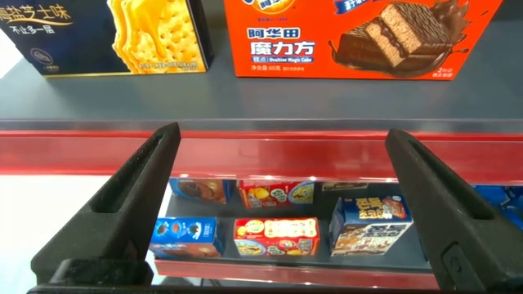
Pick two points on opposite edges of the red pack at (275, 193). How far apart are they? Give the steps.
True span ≈ 14.7 cm
Edge pixels: (241, 193), (313, 193)
Apparent span = 313 - 241 = 72 px
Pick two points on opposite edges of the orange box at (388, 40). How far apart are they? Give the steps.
True span ≈ 18.3 cm
Edge pixels: (230, 40), (477, 40)
Apparent span = 477 - 230 = 247 px
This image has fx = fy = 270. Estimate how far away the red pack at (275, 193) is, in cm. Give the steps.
Depth = focal length × true span / apparent span = 270 × 14.7 / 72 = 55.1 cm
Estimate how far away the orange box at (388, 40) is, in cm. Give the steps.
Depth = focal length × true span / apparent span = 270 × 18.3 / 247 = 20.0 cm
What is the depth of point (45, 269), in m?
0.064
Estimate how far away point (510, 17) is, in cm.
26.4
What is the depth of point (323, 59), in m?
0.217
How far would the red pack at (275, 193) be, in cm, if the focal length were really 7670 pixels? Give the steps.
Depth = focal length × true span / apparent span = 7670 × 14.7 / 72 = 1566.0 cm
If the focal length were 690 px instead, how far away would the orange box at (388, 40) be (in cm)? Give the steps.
Depth = focal length × true span / apparent span = 690 × 18.3 / 247 = 51.1 cm
